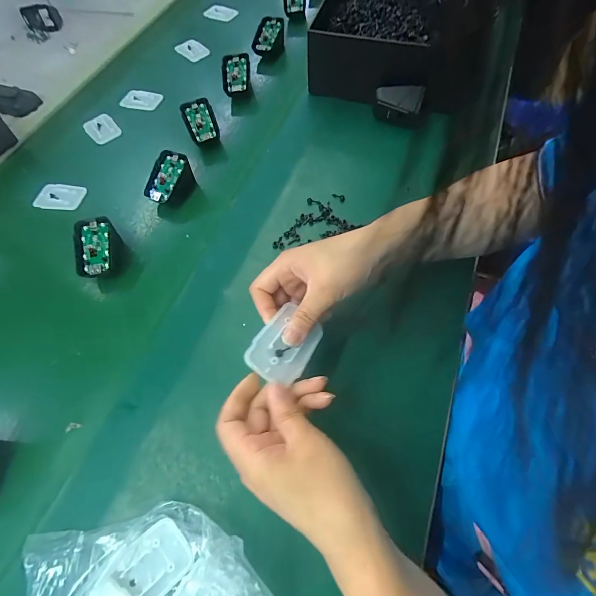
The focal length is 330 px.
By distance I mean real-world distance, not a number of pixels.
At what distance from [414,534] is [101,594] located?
9.35 inches

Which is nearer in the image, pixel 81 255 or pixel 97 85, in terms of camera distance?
pixel 81 255

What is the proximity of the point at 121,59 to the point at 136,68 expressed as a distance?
5.7 cm

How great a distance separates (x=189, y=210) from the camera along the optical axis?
44.3cm

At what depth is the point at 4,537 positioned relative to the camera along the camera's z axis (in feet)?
0.956

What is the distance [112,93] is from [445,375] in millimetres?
668

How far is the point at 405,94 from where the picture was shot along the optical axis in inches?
17.85

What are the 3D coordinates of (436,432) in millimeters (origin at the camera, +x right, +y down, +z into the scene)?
(124, 121, 297)

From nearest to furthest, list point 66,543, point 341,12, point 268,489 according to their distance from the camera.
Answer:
point 268,489 → point 66,543 → point 341,12

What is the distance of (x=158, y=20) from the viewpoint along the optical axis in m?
0.680

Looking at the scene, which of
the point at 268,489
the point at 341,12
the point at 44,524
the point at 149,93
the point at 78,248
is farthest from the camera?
the point at 149,93

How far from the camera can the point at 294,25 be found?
62.6 cm

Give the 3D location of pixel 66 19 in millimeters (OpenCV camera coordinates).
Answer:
(-492, -591, 705)

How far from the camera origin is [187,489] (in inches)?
11.22

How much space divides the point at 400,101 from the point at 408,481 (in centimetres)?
46.3

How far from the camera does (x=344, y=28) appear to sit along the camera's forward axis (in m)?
0.474

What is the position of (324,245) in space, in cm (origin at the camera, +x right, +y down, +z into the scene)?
(2.1, -4.2, 26.7)

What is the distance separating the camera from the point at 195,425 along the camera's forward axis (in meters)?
0.309

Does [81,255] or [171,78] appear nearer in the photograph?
[81,255]

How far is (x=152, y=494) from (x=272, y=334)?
0.172 metres

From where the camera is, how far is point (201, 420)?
31.1 cm

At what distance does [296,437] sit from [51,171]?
0.622m

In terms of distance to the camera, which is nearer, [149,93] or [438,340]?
[438,340]
